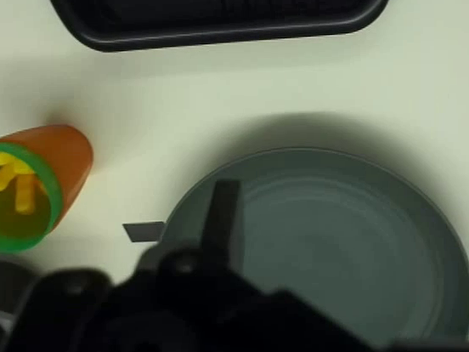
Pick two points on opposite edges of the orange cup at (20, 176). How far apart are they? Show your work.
Physical size ≈ 7.7 cm
Endpoints: (7, 136), (42, 239)
Size in the image = √((42 − 7)² + (239 − 136)²) = 109 px
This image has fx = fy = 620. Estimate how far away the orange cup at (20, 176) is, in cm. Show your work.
Depth = focal length × physical size / size in the image = 620 × 7.7 / 109 = 43.8 cm
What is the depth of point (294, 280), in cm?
51.8
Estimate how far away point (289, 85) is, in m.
0.471
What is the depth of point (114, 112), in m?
0.498
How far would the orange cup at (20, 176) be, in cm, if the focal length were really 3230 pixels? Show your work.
Depth = focal length × physical size / size in the image = 3230 × 7.7 / 109 = 228.2 cm
